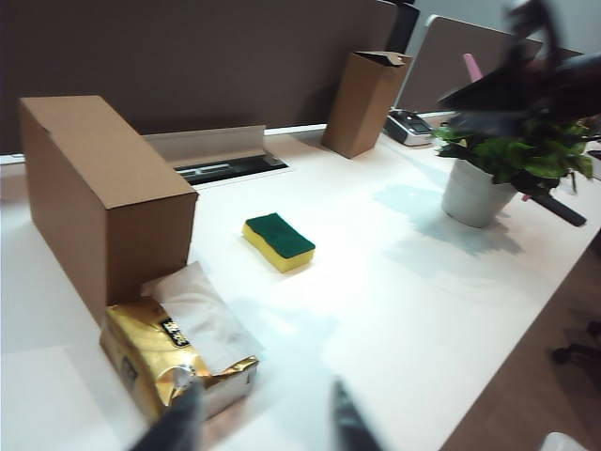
if the hand moves 10 cm straight ahead, does it still fall short of the tissue pack @ (178,357)
(yes/no)
yes
How far apart sideways are the gripper tips and the tissue pack @ (178,357), and in what direction (centimeters)? No need to be exact.
left by 11 cm
